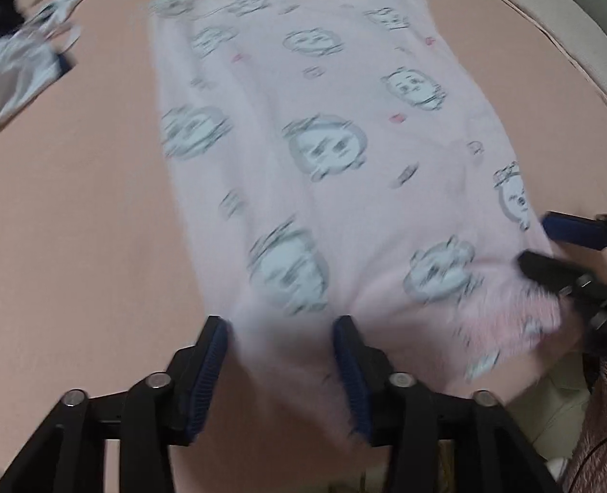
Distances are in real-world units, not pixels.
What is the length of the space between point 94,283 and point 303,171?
0.110 m

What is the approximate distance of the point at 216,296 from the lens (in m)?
0.115

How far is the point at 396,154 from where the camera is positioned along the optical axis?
0.137 meters

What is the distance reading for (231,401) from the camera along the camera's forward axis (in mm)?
104

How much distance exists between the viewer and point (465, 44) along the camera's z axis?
19.0 centimetres

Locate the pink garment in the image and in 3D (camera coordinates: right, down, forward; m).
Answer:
[320, 148], at (0.008, -0.045, 0.134)

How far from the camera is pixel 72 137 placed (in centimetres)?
13.7

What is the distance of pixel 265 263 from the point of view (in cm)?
11.8

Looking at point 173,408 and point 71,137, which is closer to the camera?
point 173,408

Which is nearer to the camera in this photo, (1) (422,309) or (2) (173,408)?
(2) (173,408)

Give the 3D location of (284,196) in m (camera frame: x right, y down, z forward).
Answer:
(-0.008, -0.021, 0.125)

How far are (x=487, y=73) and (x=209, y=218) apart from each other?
238 millimetres

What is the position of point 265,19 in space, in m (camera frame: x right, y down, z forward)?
(-0.023, -0.162, 0.168)

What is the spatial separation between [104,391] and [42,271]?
73mm

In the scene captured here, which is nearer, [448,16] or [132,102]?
[132,102]

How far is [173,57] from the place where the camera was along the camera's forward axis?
15.3cm

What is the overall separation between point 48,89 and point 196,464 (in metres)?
0.284

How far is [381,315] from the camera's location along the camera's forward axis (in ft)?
0.381
